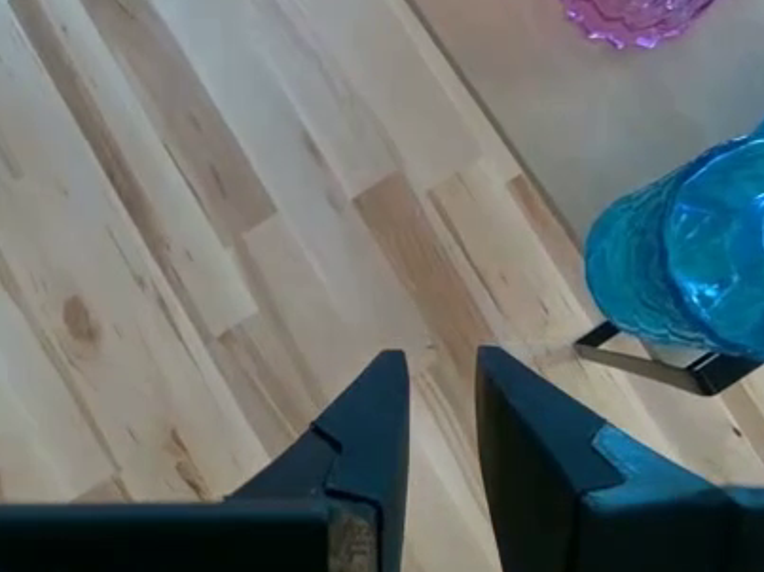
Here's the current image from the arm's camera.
Aligning the TCP with the blue vase at [744, 256] requires a shift to the right.
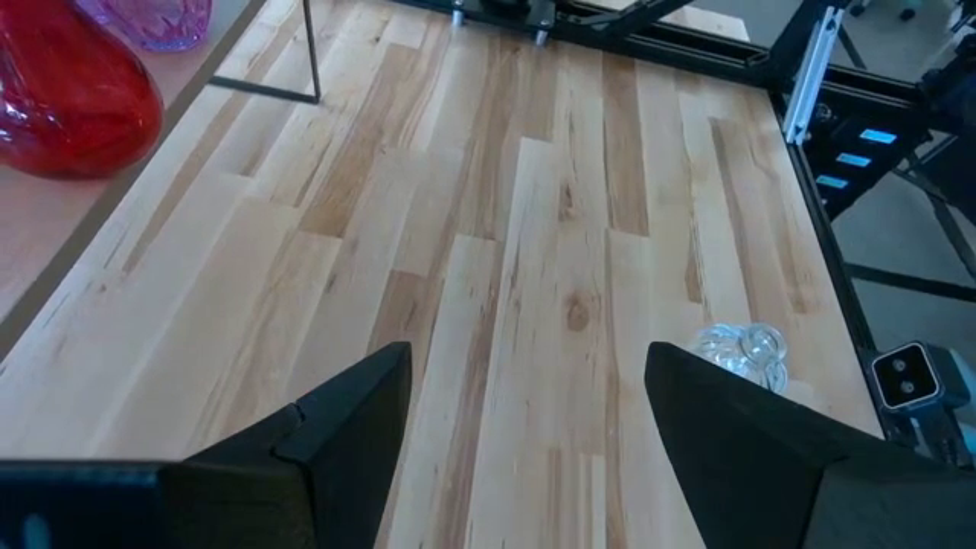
Aligning the TCP with the red vase requires a shift to the left.
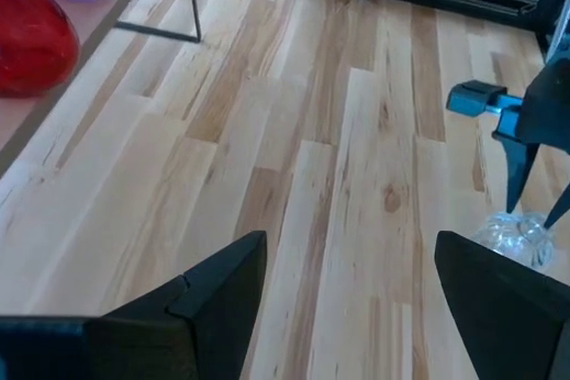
Aligning the TCP with the red vase requires a shift to the left.
